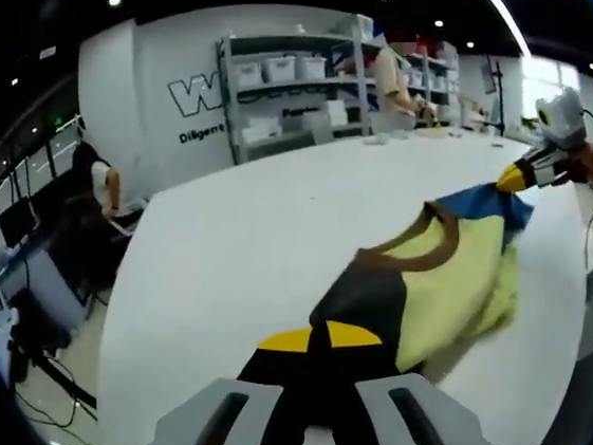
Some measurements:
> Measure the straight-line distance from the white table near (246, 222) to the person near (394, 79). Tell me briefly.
1.539 m or so.
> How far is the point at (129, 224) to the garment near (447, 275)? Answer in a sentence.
They're about 1.964 m apart.
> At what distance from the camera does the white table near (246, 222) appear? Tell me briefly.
0.468 m from the camera.
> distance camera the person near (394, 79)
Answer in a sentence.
It's about 1.275 m away.
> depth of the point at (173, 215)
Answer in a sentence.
Its depth is about 0.592 m.
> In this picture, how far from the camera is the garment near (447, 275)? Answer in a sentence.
It's about 0.150 m away.
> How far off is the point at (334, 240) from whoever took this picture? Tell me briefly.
0.363 m from the camera.
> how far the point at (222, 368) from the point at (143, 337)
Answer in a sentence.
They're about 0.139 m apart.
